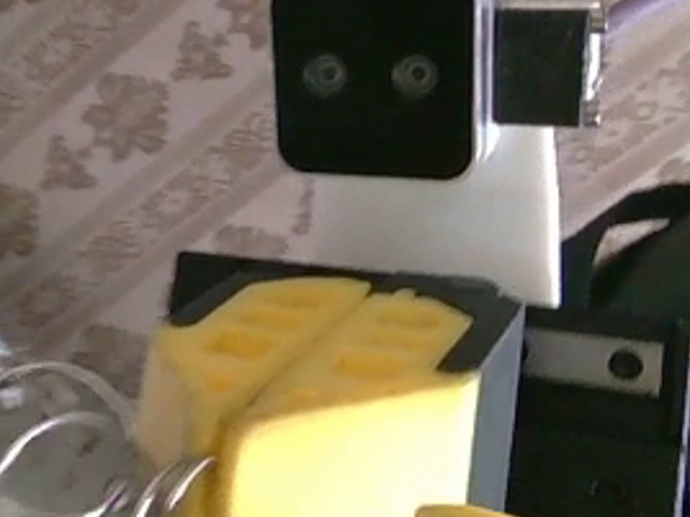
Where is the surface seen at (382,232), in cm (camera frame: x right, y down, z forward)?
(0.7, -0.6, 21.3)

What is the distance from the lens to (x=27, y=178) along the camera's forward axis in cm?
74.1

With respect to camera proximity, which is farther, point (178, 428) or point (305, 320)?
point (305, 320)

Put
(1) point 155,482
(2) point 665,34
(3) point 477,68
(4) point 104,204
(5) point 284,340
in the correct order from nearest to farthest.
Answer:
(1) point 155,482
(5) point 284,340
(3) point 477,68
(2) point 665,34
(4) point 104,204

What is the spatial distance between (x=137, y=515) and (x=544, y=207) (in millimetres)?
108

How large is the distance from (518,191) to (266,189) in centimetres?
52.9

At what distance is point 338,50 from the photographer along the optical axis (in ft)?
0.646

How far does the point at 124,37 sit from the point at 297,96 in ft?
1.769

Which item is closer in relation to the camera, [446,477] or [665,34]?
[446,477]

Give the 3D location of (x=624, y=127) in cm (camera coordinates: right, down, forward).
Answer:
(18.0, -8.7, 69.1)

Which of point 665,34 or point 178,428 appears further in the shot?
point 665,34

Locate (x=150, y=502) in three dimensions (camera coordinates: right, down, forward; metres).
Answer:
(-0.025, 0.032, 0.130)

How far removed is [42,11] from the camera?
27.72 inches

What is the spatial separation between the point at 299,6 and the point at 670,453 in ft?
0.344

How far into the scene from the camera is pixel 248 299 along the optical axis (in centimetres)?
17.0

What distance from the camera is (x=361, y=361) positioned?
0.483ft

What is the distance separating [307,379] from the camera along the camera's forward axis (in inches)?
5.48

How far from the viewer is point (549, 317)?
202 millimetres

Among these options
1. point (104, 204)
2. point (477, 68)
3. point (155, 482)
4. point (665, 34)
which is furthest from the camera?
point (104, 204)

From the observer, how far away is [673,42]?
0.674 meters

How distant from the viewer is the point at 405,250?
0.700 ft

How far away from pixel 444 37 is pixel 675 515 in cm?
9.3

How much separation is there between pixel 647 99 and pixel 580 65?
518 millimetres
